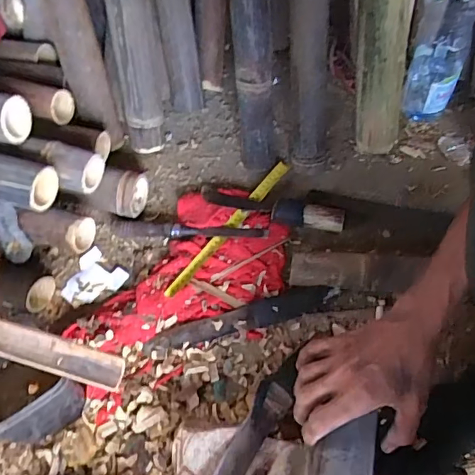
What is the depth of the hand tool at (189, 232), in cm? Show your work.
Edge pixels: (110, 225), (267, 236)
Actual size across the line of sight ≈ 24.4 cm
Size in the image = √((267 − 110)² + (236 − 225)²) = 157 px
Focal length ≈ 480 px
Distance from the camera = focal length × actual size / size in the image = 480 × 24.4 / 157 = 74.6 cm
